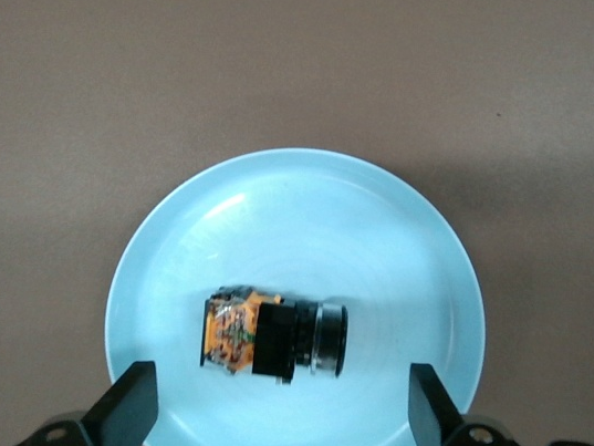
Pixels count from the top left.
the spot at (529,304) z distance from camera = 22.5 cm
lens-to-spot at (332,137) distance = 22.0 cm
the spot at (1,419) z distance from camera = 23.5 cm
real distance the spot at (1,419) to the spot at (200,99) = 20.3 cm
range to the spot at (132,294) = 21.6 cm
